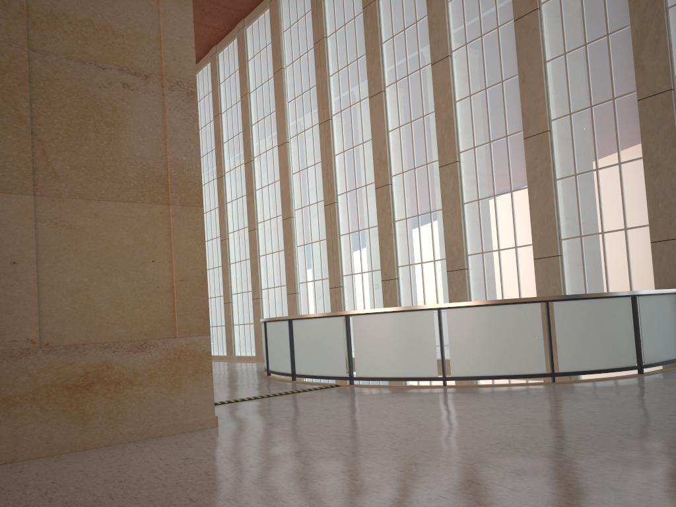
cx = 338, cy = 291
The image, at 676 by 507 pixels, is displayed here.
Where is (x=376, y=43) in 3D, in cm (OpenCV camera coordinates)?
(145, -931, 2187)

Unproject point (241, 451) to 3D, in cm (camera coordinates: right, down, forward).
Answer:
(-120, 199, 727)

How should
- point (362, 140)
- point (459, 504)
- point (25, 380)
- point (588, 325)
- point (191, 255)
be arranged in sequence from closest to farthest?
1. point (459, 504)
2. point (25, 380)
3. point (191, 255)
4. point (588, 325)
5. point (362, 140)

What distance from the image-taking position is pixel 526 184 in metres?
17.0

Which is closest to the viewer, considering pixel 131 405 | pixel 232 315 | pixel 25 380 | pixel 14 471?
pixel 14 471

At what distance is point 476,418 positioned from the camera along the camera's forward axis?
8464mm

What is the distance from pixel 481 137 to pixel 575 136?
321 centimetres

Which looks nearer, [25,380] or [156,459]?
[156,459]

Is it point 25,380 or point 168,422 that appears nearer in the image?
point 25,380

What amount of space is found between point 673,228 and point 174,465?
40.9 ft

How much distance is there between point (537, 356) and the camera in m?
11.9

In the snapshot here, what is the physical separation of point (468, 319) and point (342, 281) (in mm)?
12073

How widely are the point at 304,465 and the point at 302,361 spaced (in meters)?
8.92

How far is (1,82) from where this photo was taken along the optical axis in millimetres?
7812

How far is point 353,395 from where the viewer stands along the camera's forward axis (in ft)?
39.3

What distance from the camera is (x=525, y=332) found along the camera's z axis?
11948 mm

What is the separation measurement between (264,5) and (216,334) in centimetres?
1753

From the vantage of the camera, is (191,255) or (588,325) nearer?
(191,255)

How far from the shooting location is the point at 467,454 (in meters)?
6.37

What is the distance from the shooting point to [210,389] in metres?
9.26

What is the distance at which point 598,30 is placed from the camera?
15.2 meters

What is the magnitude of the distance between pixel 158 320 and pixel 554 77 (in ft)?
43.0

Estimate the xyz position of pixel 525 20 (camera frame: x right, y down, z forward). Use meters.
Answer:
(5.39, -7.77, 16.75)
